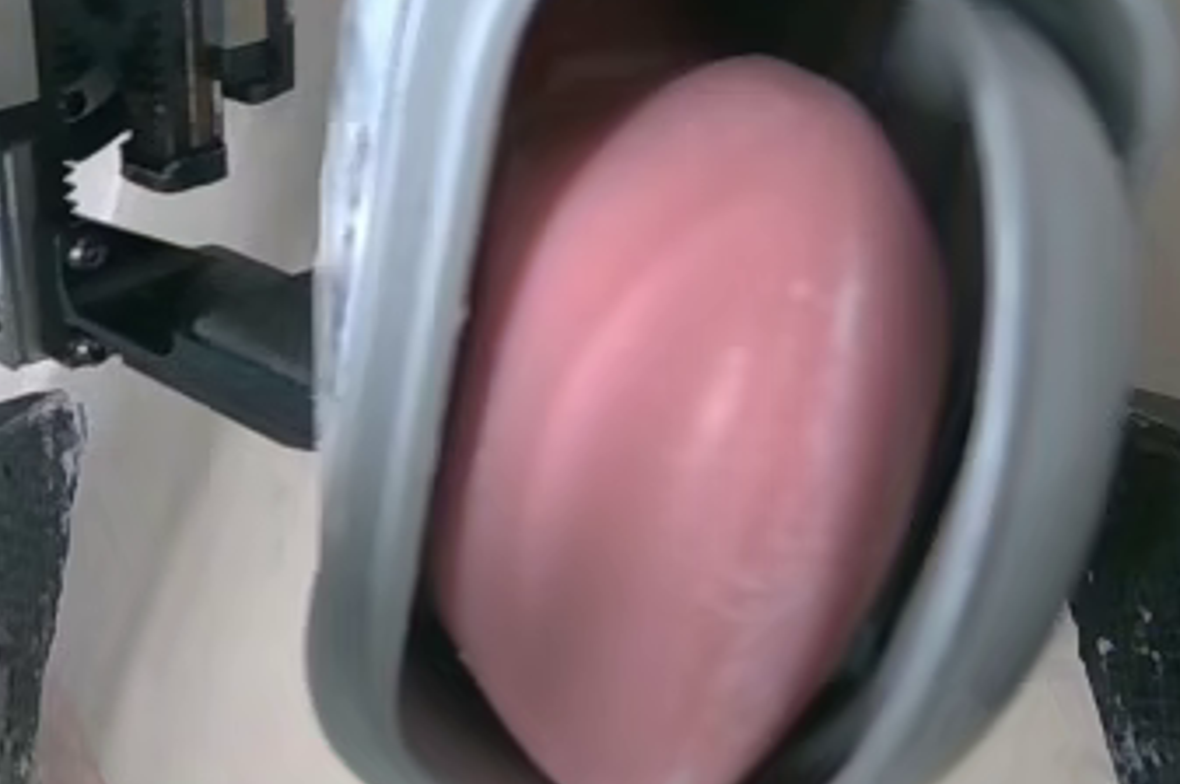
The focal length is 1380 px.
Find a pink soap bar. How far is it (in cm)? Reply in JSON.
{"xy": [698, 432], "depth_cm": 6.2}
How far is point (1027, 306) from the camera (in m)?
0.070
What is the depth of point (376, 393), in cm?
6.8
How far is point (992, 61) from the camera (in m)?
0.069
